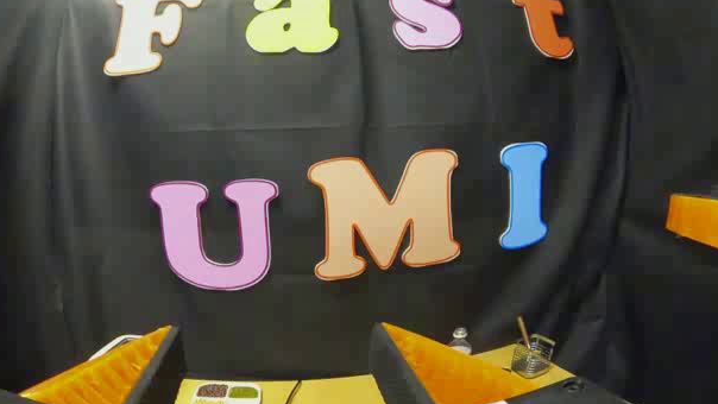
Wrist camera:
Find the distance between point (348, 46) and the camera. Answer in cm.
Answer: 85.6 cm
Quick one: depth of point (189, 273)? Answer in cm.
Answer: 80.6 cm
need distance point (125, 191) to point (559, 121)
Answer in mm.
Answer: 1155 mm
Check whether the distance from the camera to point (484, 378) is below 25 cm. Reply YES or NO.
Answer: YES
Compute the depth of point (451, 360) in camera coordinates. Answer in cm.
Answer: 12.7 cm
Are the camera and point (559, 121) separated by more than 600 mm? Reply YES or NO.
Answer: YES
